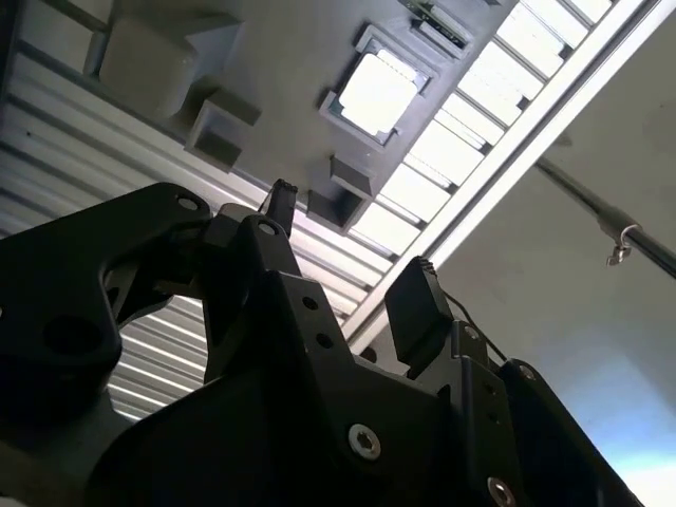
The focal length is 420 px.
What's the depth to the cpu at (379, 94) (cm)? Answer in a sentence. From where the picture was taken, the cpu at (379, 94) is about 27.8 cm away.
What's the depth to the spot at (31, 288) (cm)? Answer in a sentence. From where the picture was taken, the spot at (31, 288) is about 6.3 cm away.
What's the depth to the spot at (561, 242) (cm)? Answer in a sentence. From where the picture was taken, the spot at (561, 242) is about 132.8 cm away.
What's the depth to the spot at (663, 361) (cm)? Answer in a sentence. From where the picture was taken, the spot at (663, 361) is about 164.2 cm away.
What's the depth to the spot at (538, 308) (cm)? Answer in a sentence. From where the picture was taken, the spot at (538, 308) is about 147.8 cm away.
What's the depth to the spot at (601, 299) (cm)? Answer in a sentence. From where the picture was taken, the spot at (601, 299) is about 145.8 cm away.
